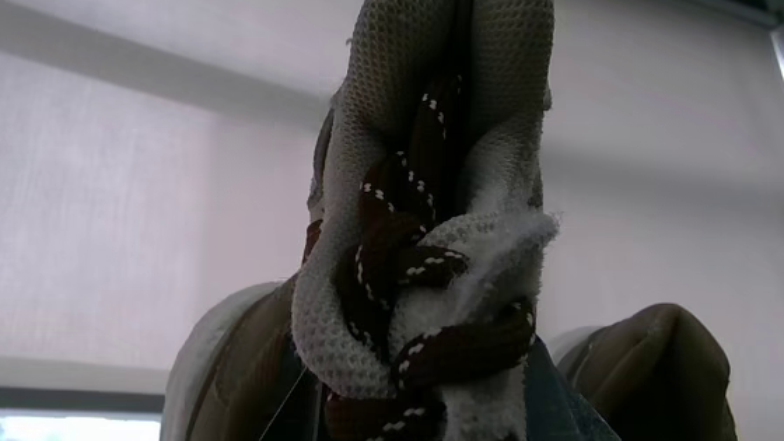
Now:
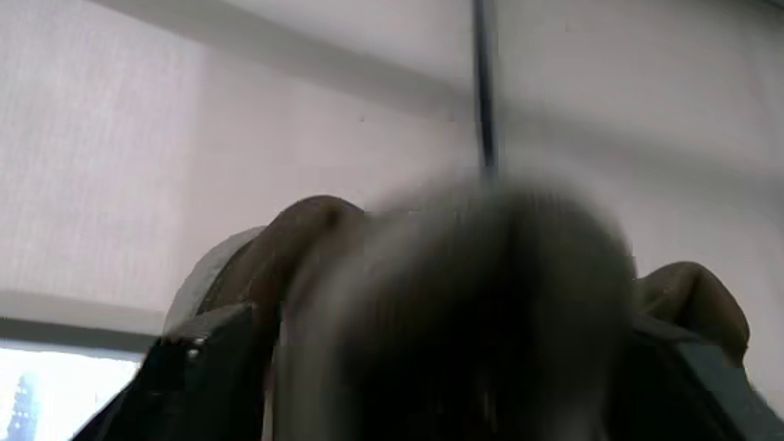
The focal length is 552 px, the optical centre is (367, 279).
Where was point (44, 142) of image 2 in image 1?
[62, 218]
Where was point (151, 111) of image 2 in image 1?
[162, 180]
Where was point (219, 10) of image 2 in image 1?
[220, 80]
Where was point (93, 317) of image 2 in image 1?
[115, 382]
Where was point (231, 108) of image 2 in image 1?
[237, 171]
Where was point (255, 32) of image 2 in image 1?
[256, 98]
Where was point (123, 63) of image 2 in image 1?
[134, 138]
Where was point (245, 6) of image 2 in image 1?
[245, 74]
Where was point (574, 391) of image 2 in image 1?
moved
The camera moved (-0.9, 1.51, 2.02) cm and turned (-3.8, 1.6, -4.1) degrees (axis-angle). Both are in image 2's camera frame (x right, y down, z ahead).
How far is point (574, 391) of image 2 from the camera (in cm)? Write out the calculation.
Match in image 1: it moved, so can't triangulate
Depth by eye ≈ 8.4 cm
